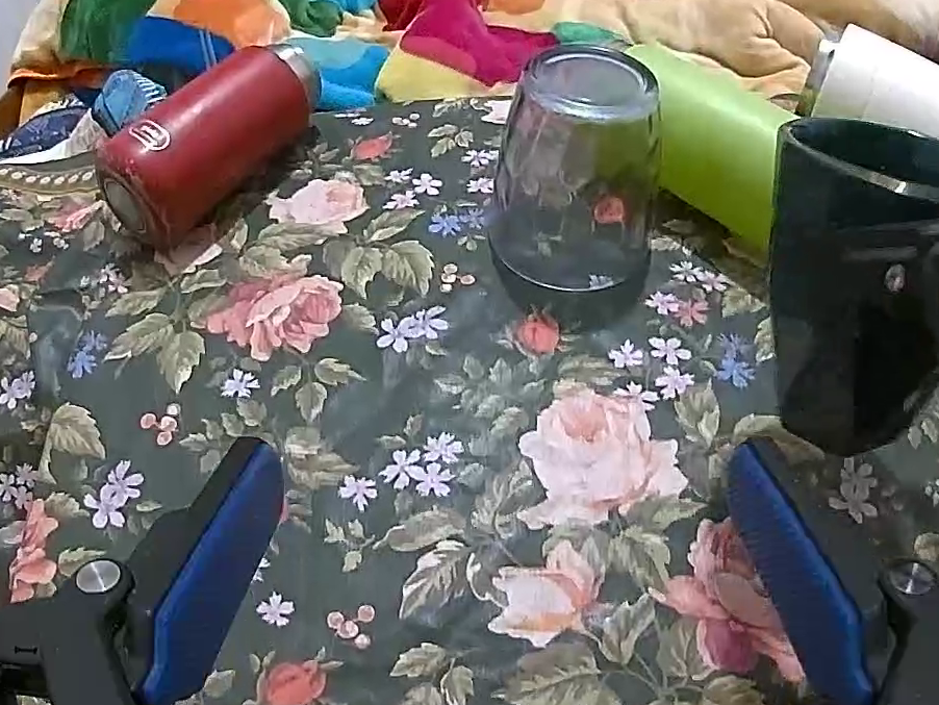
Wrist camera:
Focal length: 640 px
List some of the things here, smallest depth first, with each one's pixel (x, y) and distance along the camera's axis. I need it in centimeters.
- clear glass cup: [576, 178]; 23.3 cm
- red thermos bottle: [163, 172]; 24.9 cm
- yellow foam tube: [719, 136]; 26.4 cm

